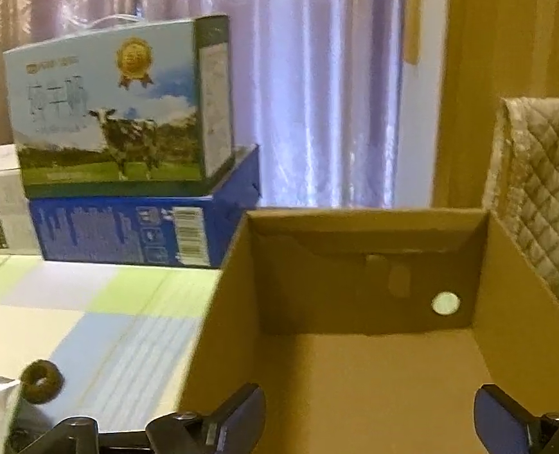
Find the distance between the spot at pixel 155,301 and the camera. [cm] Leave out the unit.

53

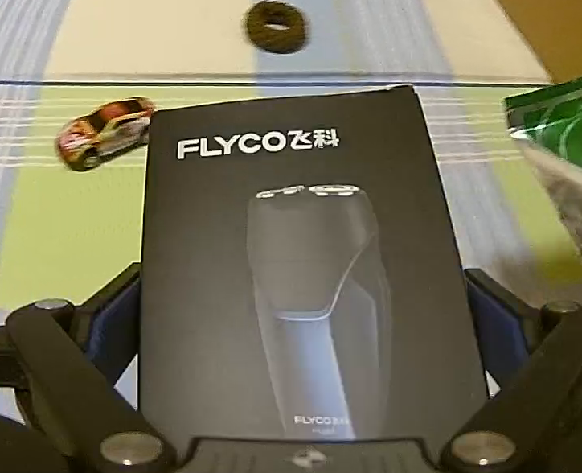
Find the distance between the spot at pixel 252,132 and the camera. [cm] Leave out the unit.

15

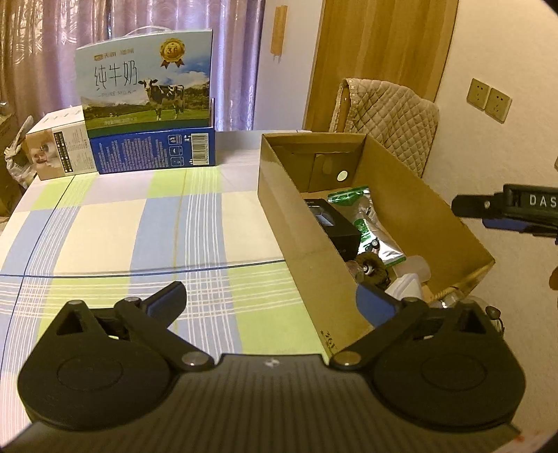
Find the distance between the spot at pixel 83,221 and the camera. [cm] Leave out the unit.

38

